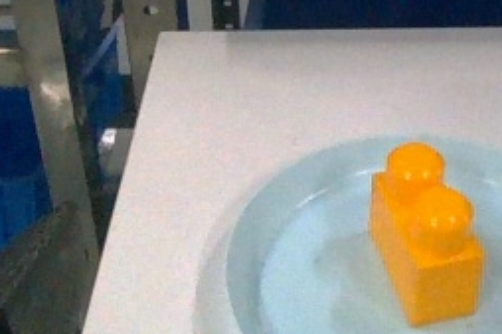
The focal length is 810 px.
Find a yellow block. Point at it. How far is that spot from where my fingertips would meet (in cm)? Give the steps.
Where the fingertips would meet: at (406, 251), depth ≈ 10.0 cm
Yellow block: at (423, 236), depth ≈ 32.8 cm
Ahead = object depth − fingertip depth = 32.8 − 10.0 = 22.8 cm
Right of the fingertips ≈ 2.7 cm
Down from the fingertips ≈ 4.5 cm
Total distance = √(ahead² + right² + down²) = √(22.8² + 2.7² + 4.5²) = 23.4 cm
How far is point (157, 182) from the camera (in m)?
0.43
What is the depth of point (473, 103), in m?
0.50
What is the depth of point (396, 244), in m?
0.35
